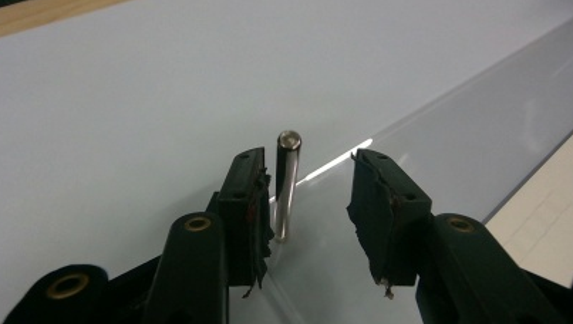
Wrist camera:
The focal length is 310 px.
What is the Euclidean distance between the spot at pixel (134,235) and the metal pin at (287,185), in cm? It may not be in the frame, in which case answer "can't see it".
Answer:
7.8 cm.
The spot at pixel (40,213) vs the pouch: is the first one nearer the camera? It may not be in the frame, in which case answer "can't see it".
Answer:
can't see it
